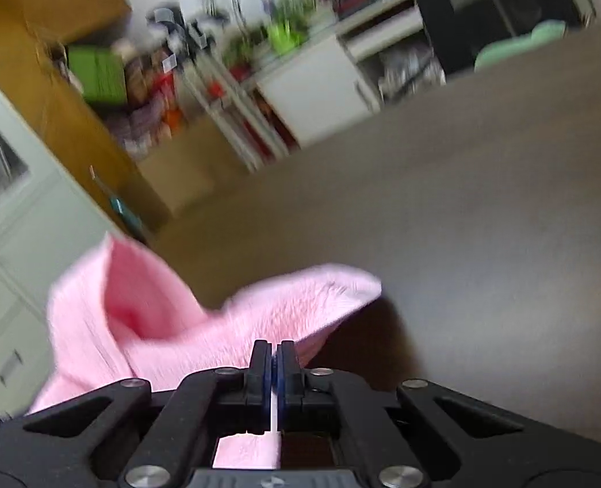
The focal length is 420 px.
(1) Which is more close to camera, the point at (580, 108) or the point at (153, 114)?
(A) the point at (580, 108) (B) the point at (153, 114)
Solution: (A)
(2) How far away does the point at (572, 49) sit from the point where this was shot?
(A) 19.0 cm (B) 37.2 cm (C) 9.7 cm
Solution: (B)
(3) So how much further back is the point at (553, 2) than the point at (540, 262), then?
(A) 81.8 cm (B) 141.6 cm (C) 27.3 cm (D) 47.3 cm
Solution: (D)
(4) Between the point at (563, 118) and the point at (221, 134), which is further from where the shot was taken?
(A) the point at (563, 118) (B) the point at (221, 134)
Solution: (B)
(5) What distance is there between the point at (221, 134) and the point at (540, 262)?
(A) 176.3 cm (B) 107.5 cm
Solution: (A)
